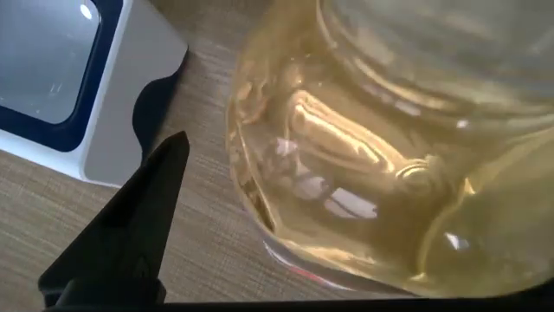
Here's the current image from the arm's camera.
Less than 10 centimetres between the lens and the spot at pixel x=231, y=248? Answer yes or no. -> no
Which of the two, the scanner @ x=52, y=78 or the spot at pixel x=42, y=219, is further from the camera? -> the spot at pixel x=42, y=219
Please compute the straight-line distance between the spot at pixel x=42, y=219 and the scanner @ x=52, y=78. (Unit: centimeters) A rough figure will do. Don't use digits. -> twelve centimetres
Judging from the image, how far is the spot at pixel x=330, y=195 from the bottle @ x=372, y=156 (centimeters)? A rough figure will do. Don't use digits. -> four centimetres
